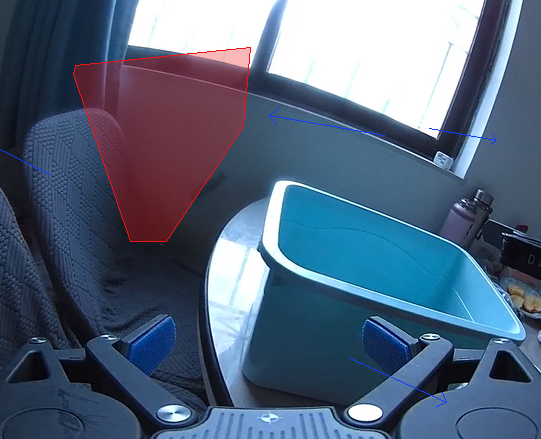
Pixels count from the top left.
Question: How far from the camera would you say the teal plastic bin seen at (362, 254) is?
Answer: 445 mm

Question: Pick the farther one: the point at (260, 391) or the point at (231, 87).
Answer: the point at (231, 87)

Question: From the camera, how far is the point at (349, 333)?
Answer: 263 mm

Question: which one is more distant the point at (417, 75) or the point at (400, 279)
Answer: the point at (417, 75)

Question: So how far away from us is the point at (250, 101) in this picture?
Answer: 885 mm

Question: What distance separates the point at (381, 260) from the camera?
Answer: 446 mm

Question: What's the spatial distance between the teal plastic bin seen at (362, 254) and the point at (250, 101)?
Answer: 613 mm

